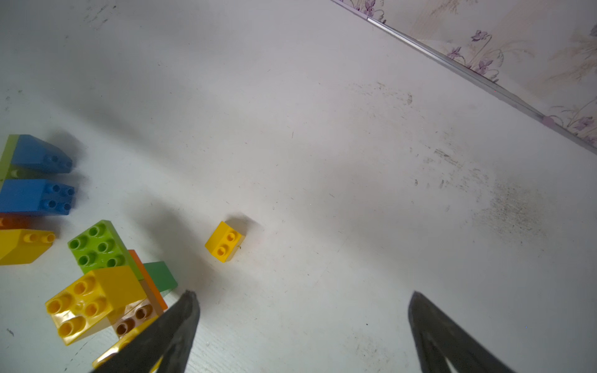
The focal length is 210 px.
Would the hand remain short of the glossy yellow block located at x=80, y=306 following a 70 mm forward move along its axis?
No.
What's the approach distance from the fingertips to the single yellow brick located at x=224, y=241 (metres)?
0.11 m or so.
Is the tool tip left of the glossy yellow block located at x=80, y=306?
No.
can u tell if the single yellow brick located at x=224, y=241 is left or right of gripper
I'd say left.
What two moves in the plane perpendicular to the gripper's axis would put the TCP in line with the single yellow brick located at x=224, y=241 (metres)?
In the end effector's frame, pointing the fingers straight at the single yellow brick located at x=224, y=241 calls for a shift of 0.08 m left and 0.06 m down.
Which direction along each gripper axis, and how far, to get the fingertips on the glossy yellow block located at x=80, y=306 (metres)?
You'd move 0.15 m left, 0.04 m down and 0.03 m forward.
